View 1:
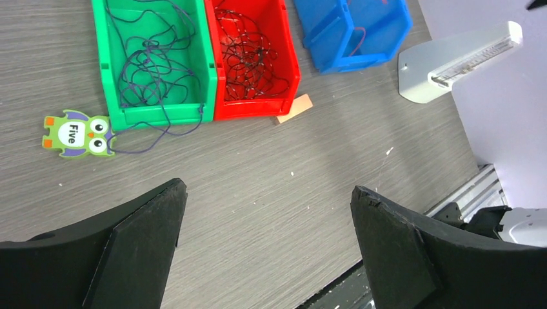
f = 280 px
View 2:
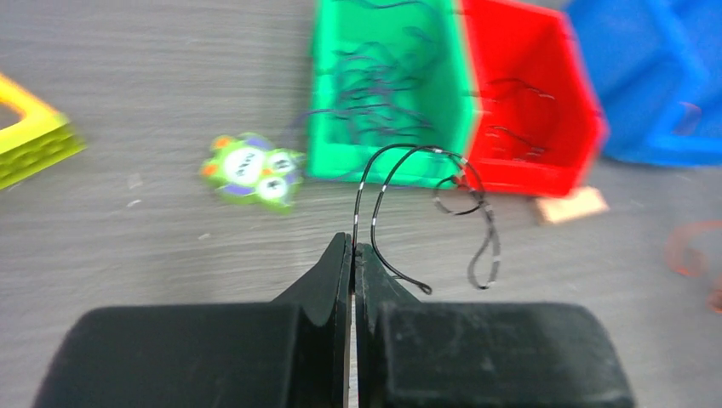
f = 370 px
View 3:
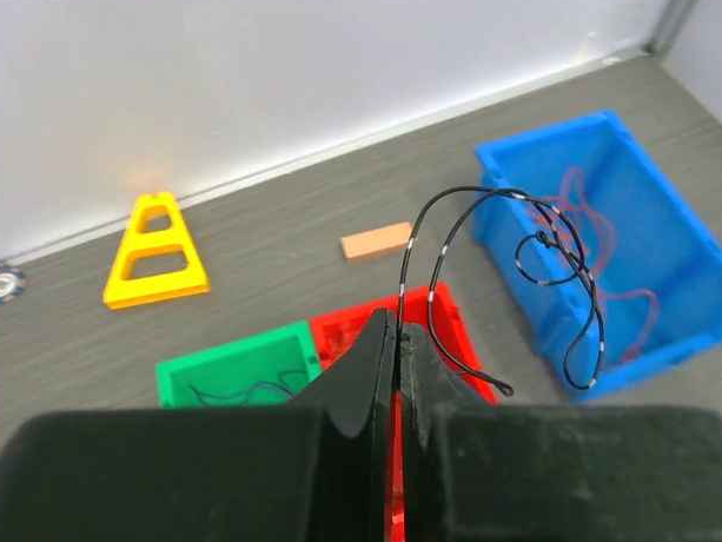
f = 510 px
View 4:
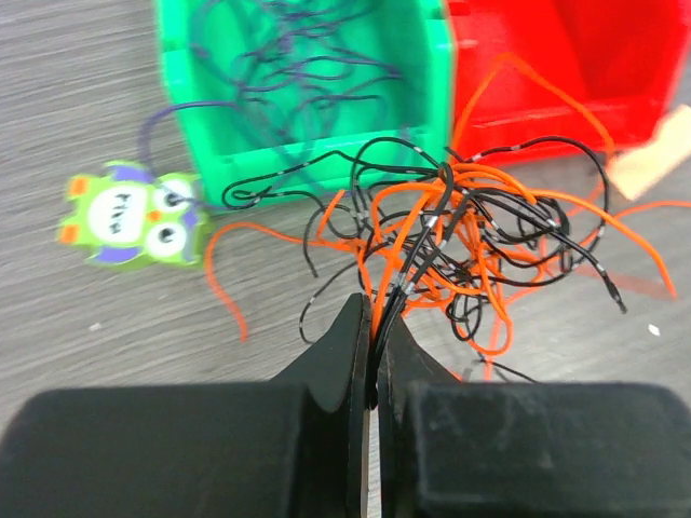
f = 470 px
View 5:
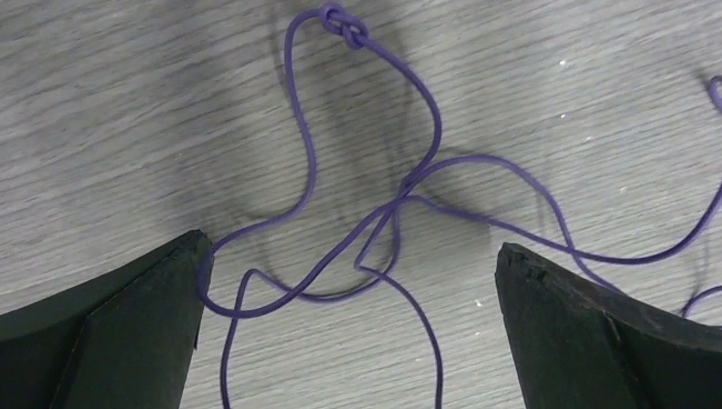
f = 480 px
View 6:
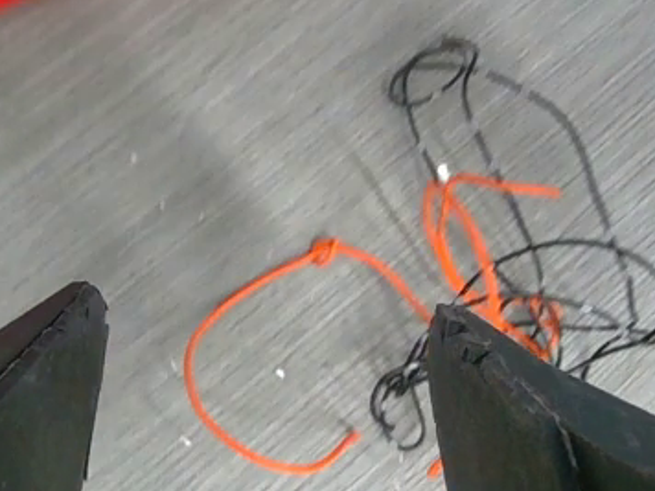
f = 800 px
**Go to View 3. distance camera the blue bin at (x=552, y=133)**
467 mm.

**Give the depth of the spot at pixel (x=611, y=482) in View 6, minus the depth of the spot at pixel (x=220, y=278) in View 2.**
-188 mm.

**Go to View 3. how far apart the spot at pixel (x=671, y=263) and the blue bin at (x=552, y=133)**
167 mm.

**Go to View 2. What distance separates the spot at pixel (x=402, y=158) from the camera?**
281 mm.

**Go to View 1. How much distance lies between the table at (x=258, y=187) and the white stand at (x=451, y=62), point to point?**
430 mm.

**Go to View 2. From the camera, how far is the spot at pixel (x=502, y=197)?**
351 mm.

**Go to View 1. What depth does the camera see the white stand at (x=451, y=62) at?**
516 mm.

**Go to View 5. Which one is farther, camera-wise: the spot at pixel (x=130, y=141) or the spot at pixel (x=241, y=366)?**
The spot at pixel (x=241, y=366).

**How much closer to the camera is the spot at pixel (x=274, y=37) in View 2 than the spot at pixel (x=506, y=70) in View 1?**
275 mm.

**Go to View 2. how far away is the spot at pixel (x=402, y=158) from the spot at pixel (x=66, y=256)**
239 mm.

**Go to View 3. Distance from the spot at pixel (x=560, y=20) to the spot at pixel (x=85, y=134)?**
547 mm.

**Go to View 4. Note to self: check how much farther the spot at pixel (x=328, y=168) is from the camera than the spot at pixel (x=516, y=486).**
198 mm.

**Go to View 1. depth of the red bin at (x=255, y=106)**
395 mm.

